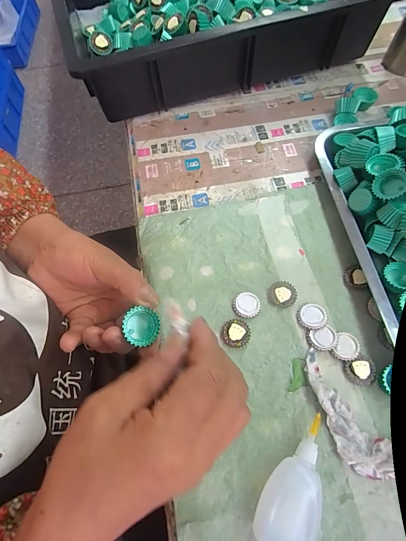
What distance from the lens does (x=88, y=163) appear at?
140.4cm

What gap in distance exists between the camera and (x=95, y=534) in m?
0.143

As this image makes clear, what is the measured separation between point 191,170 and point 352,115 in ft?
0.752

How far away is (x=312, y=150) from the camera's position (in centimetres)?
38.2

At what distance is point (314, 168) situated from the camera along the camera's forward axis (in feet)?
1.228

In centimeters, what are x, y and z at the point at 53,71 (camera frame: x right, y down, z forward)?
(-91.3, -121.9, 175.2)

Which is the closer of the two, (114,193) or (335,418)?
(335,418)

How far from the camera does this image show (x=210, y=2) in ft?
1.273

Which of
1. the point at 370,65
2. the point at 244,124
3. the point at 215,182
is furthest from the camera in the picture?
the point at 370,65

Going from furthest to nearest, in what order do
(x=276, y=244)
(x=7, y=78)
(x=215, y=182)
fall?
(x=7, y=78)
(x=215, y=182)
(x=276, y=244)

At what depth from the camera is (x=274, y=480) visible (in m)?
0.228

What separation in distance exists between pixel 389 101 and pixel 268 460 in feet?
1.641

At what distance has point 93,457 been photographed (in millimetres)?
145

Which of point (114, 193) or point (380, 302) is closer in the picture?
point (380, 302)

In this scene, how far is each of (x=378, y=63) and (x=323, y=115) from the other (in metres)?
0.158

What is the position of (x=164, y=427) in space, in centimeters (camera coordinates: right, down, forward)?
(-1.9, 7.9, 14.4)

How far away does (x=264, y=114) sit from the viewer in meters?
0.419

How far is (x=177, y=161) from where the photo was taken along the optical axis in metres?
0.385

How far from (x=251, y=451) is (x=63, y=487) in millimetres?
162

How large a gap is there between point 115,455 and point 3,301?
0.155 meters

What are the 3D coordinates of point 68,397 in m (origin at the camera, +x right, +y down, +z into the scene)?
(-0.118, 0.112, 0.253)

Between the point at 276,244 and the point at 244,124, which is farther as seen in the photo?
the point at 244,124

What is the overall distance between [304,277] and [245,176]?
6.01 inches
